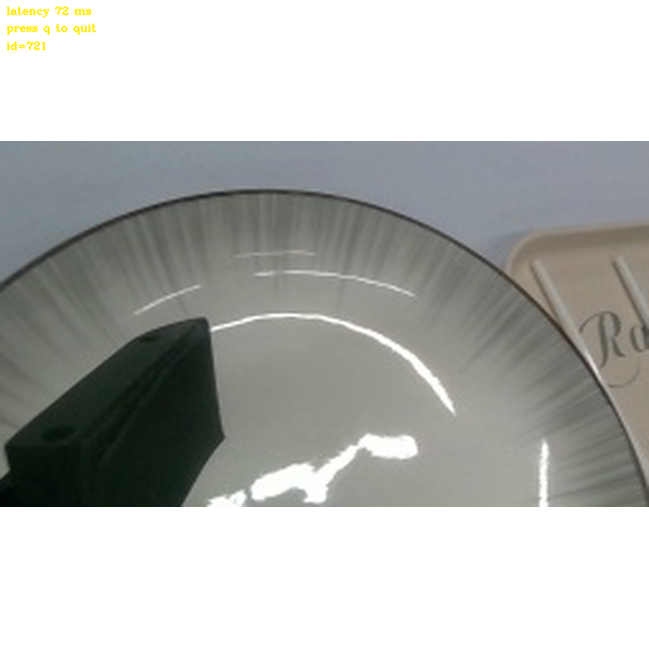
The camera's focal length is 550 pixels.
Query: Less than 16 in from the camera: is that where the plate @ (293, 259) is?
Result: yes
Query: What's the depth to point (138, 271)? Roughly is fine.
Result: 6 in
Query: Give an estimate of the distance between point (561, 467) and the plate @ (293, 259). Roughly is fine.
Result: 4 in
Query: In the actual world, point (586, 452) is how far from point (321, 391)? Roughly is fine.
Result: 3 in
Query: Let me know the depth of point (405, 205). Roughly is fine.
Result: 9 in
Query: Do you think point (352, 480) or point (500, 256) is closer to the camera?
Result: point (352, 480)
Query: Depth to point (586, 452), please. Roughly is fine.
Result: 6 in
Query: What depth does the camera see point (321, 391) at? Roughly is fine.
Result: 7 in
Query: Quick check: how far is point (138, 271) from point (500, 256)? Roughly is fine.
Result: 6 in
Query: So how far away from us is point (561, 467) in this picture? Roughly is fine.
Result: 6 in
